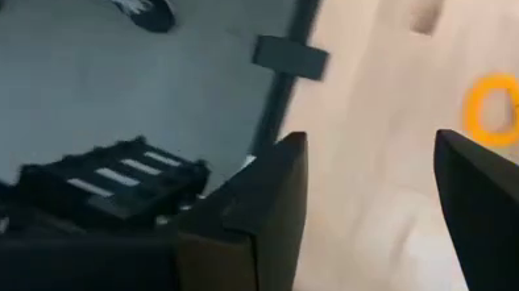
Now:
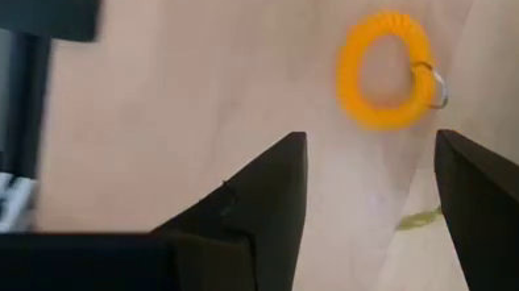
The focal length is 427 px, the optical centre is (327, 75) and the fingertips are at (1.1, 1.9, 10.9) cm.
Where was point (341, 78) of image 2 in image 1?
[467, 113]
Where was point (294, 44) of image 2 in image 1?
[439, 90]
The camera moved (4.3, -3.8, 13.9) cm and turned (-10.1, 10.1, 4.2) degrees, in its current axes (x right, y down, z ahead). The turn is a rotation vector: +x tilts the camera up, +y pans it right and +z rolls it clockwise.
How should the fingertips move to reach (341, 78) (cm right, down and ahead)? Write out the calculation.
Match in image 1: (467, 113)
Lens distortion: small
Corrected for the turn = (467, 113) rotated by (10.1, -10.1, -4.2) degrees = (387, 30)
Parallax in y = 30 - 78 = -48 px
Pixels from centre = 30 - 75 = -45 px
Depth = (focal length * move down - pixels from centre * move ahead) / parallax = (427 * (-3.8) - (-45) * 13.9) / (-48) = (-1622.6 - (-625.5)) / (-48) = -997.1 / (-48) = 20.8 cm
Right of the camera = (x - centre x) * depth / focal length = (341 - 327) * 20.8 / 427 = 0.7 cm
Down from the camera = (y - centre y) * depth / focal length = (78 - 75) * 20.8 / 427 = 0.1 cm
From the fingertips = (right, down, depth) - fingertips = (0.7, 0.1, 20.8) - (1.1, 1.9, 10.9) = (-0.4, -1.8, 9.9) cm
Between the fingers? no
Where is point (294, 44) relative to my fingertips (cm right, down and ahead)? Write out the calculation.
Match in image 1: (439, 90)
Lens distortion: small
Corrected for the turn = (439, 90) rotated by (10.1, -10.1, -4.2) degrees = (360, 9)
Parallax in x = 360 - 294 = 66 px
Pixels from centre = 360 - 327 = 33 px
Depth = (focal length * move right - pixels from centre * move ahead) / parallax = (427 * 4.3 - 33 * 13.9) / 66 = (1836.1 - 458.7) / 66 = 1377.4 / 66 = 20.9 cm
Right of the camera = (x - centre x) * depth / focal length = (294 - 327) * 20.9 / 427 = -1.6 cm
Down from the camera = (y - centre y) * depth / focal length = (44 - 75) * 20.9 / 427 = -1.5 cm
From the fingertips = (right, down, depth) - fingertips = (-1.6, -1.5, 20.9) - (1.1, 1.9, 10.9) = (-2.7, -3.4, 10.0) cm
Between the fingers? no
